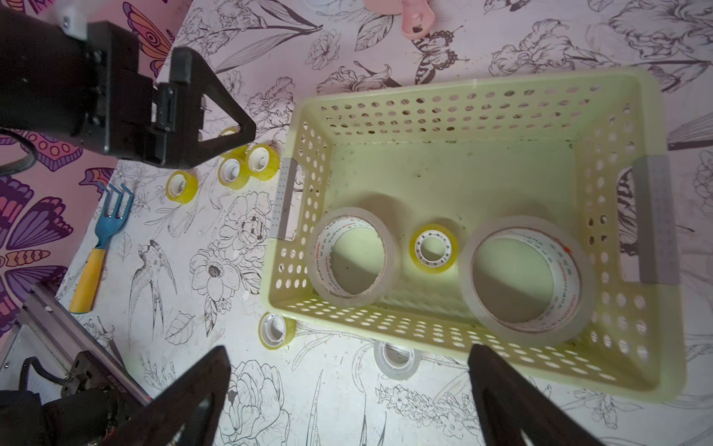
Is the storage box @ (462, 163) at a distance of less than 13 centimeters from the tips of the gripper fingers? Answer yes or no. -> no
